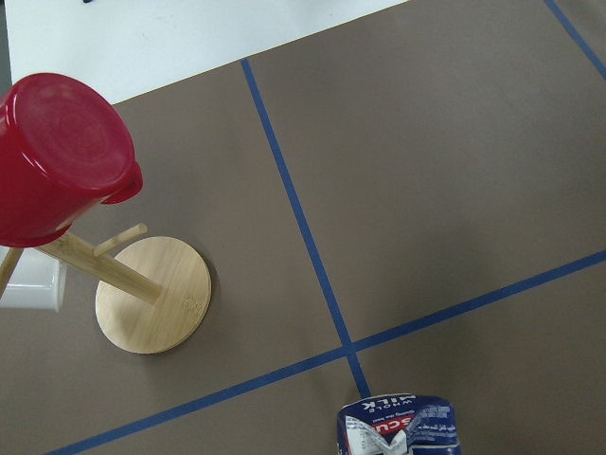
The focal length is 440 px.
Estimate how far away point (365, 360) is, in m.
0.431
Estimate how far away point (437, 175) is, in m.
0.493
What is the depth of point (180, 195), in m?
0.505
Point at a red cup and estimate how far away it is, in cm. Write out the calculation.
Position in the image: (68, 161)
Edge pixels: (71, 78), (71, 224)
Size in pixels = 224 − 78 = 146 px
True size ≈ 7.6 cm
Distance = focal length × true size / size in pixels = 440 × 7.6 / 146 = 22.9 cm
